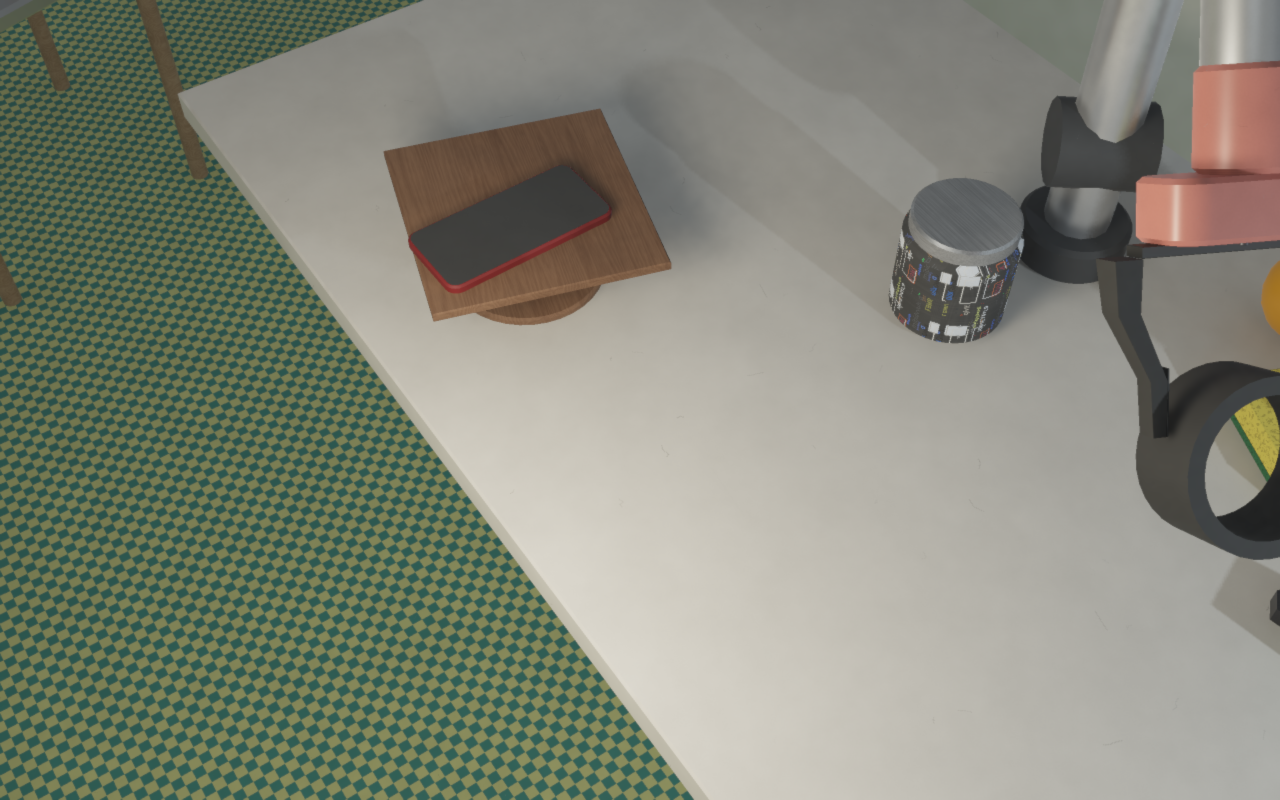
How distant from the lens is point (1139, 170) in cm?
103.9

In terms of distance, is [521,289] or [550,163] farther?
[550,163]

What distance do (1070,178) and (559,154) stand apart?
0.39 metres

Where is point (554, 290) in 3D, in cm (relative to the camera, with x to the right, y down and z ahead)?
(-6.2, -7.9, 102.3)

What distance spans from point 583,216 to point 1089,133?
1.230 ft

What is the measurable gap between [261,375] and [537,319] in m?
1.16

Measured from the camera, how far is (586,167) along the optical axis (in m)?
1.10

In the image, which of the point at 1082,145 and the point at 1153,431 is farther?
the point at 1082,145

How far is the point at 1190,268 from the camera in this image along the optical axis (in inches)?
44.64

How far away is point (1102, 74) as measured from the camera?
1000 millimetres

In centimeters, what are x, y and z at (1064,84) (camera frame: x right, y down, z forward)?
(38.4, -28.6, 128.2)

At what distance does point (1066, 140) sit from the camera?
3.391ft

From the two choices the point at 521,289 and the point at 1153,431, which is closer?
the point at 1153,431

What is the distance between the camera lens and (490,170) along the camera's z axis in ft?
3.61

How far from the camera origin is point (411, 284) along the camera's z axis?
112.0 centimetres

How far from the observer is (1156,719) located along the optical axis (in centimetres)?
88.3

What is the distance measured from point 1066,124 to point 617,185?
1.101 feet
